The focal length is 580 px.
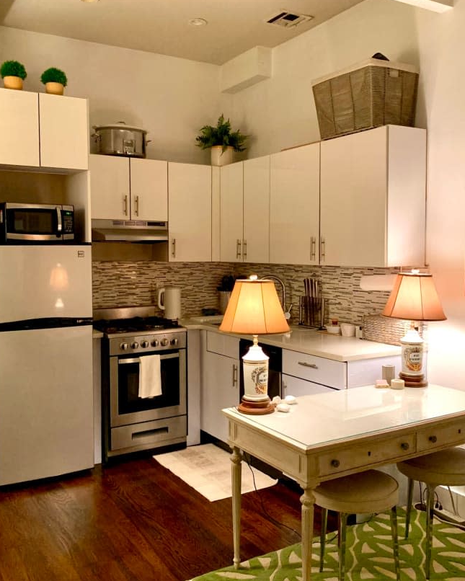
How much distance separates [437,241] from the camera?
3.37m

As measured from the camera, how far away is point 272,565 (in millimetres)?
2727

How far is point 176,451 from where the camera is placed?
437 centimetres

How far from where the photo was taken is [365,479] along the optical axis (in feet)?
8.07

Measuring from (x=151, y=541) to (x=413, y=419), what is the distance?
151 centimetres

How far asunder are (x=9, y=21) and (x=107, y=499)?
335cm

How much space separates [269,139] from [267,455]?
9.98 feet

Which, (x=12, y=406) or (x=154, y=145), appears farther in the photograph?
(x=154, y=145)

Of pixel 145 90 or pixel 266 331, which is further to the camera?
pixel 145 90

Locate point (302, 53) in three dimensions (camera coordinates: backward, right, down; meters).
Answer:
(-4.34, 0.52, -1.78)

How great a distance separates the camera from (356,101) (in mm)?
3398

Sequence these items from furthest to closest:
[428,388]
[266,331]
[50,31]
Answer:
[50,31] → [428,388] → [266,331]

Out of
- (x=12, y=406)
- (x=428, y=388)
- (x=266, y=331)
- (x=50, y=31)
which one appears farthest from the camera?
(x=50, y=31)

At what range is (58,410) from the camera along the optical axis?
377 centimetres

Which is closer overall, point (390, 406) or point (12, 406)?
point (390, 406)

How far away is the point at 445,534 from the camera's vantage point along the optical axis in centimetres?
305

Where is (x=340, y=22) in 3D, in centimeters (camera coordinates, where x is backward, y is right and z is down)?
(-399, 75, -185)

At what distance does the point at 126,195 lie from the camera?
430 cm

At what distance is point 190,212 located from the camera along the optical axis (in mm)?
4627

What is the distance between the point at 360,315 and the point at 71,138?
2.27 meters

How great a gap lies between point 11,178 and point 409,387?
3.05 m

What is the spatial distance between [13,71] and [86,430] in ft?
7.86

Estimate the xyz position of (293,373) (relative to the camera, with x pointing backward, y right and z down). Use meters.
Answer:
(-3.61, 0.38, 0.52)
